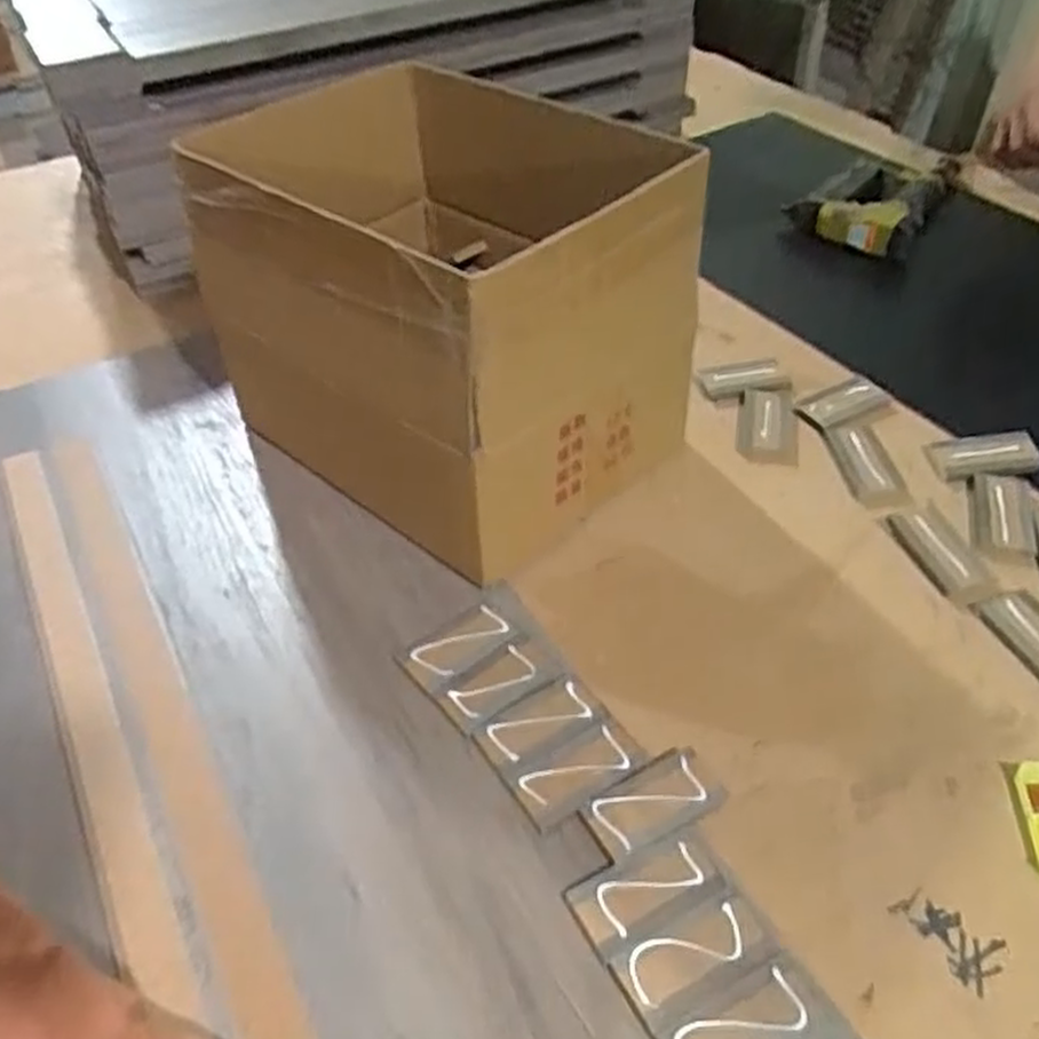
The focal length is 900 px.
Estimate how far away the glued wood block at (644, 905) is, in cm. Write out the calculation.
Opposite edges: (581, 929), (707, 848)
Real span ≈ 8.0 cm
Span in the image = √((707 - 581)² + (929 - 848)²) = 150 px
Depth = focal length × real span / span in the image = 900 × 8.0 / 150 = 48.0 cm
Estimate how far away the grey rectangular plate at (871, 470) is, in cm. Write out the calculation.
Opposite edges: (841, 424), (888, 506)
Real span ≈ 7.6 cm
Span in the image = √((888 - 841)² + (506 - 424)²) = 95 px
Depth = focal length × real span / span in the image = 900 × 7.6 / 95 = 72.0 cm
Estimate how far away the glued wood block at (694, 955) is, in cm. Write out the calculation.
Opposite edges: (631, 1003), (761, 915)
Real span ≈ 7.9 cm
Span in the image = √((761 - 631)² + (1003 - 915)²) = 157 px
Depth = focal length × real span / span in the image = 900 × 7.9 / 157 = 45.3 cm
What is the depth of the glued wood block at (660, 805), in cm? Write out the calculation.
Opposite edges: (595, 839), (700, 772)
Real span ≈ 7.2 cm
Span in the image = √((700 - 595)² + (839 - 772)²) = 125 px
Depth = focal length × real span / span in the image = 900 × 7.2 / 125 = 51.8 cm
